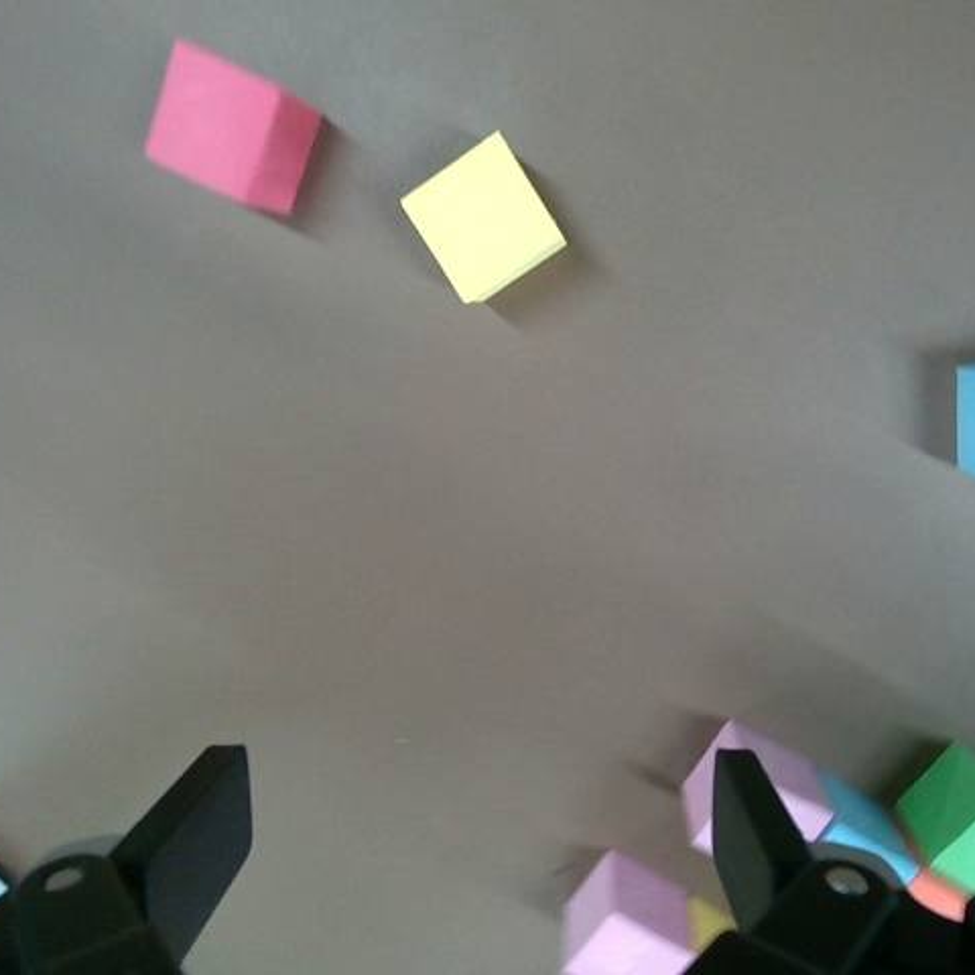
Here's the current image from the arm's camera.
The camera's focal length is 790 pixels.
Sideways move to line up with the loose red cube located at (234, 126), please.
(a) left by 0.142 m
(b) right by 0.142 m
(a)
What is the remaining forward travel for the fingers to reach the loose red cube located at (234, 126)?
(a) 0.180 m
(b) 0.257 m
(b)
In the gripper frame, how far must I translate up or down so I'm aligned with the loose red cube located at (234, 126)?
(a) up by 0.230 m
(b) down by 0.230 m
(a)
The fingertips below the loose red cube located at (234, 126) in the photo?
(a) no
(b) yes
(b)
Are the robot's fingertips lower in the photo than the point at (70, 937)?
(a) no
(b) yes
(a)
